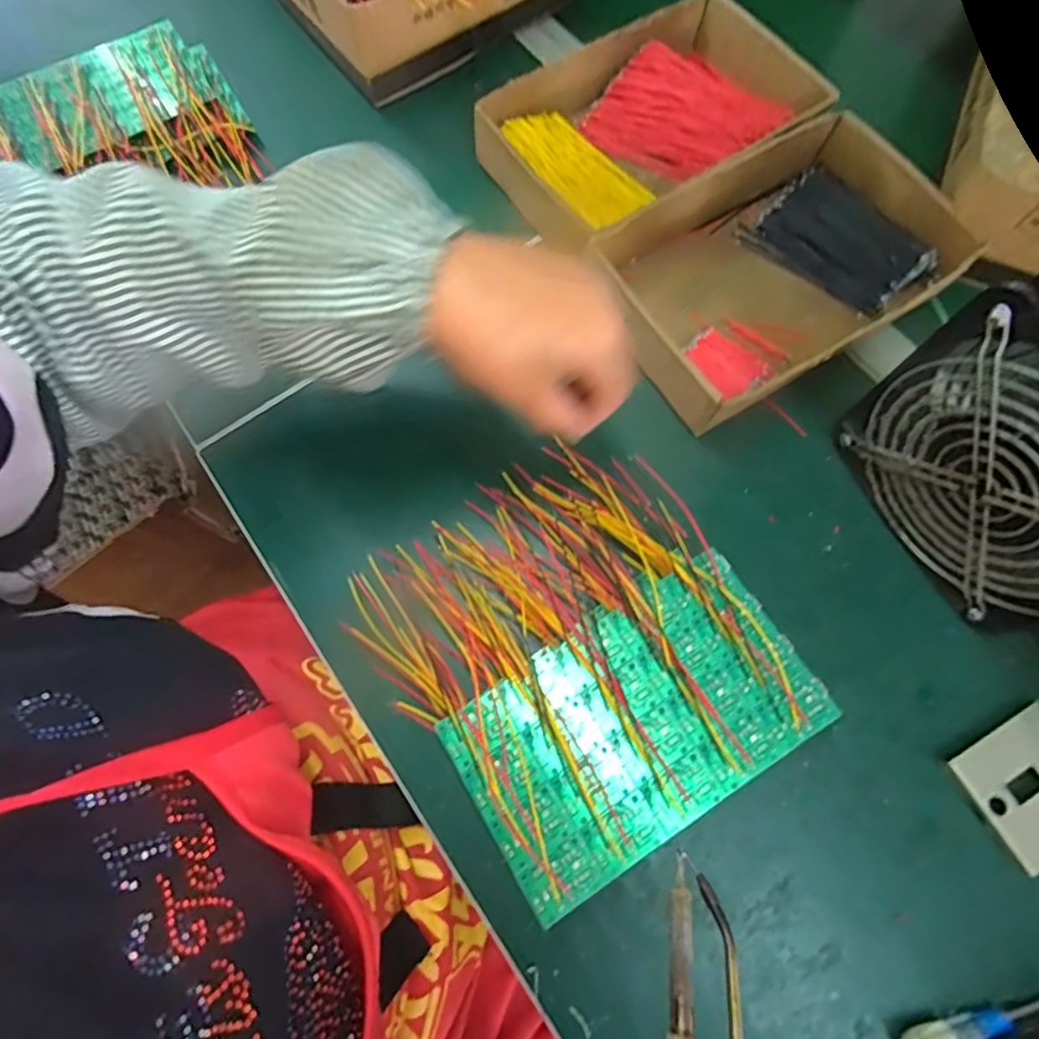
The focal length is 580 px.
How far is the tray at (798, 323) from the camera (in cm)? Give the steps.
Endpoints: (638, 365), (936, 186)
True size ~ 23.5 cm
Apparent size = sqrt((936 - 638)**2 + (365 - 186)**2) = 348 px
Distance = focal length * true size / apparent size = 580 * 23.5 / 348 = 39.2 cm
